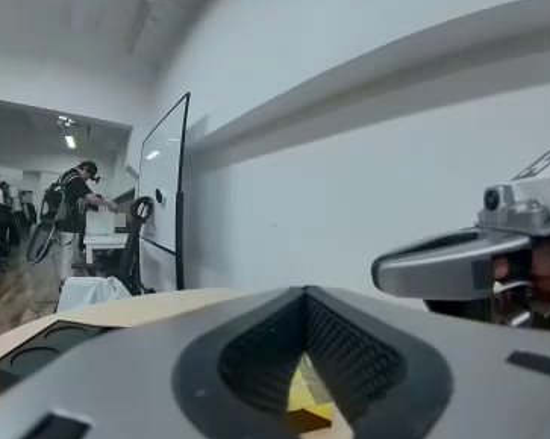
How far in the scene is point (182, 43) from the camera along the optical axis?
1.905 meters

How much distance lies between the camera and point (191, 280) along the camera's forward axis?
1.832 metres

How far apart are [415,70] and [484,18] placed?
262mm

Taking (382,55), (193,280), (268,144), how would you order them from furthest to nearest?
(193,280)
(268,144)
(382,55)

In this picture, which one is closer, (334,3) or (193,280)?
(334,3)

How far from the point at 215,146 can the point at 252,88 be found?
638mm

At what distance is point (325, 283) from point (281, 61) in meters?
0.895

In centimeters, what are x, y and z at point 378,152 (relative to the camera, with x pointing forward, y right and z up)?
(66.6, 33.2, 21.2)

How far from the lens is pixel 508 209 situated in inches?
4.91

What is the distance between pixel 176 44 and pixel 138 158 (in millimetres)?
1481

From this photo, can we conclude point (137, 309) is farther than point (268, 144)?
No

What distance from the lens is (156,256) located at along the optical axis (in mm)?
2554

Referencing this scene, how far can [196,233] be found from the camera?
173.7 cm

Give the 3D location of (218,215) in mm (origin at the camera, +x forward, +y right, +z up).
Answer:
(1455, -356, 19)

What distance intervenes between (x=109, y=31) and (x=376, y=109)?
3473mm

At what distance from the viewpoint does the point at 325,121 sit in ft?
2.685

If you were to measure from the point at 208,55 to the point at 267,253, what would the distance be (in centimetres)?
139.2

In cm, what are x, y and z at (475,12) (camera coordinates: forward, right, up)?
(27.4, 46.2, 46.7)

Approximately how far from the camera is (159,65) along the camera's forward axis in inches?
102.77

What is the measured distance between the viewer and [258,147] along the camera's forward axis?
114.3 cm

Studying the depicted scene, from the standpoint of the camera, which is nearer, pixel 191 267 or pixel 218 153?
pixel 218 153

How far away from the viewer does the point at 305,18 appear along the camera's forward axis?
674 millimetres

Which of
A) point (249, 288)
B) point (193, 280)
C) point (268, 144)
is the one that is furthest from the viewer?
point (193, 280)
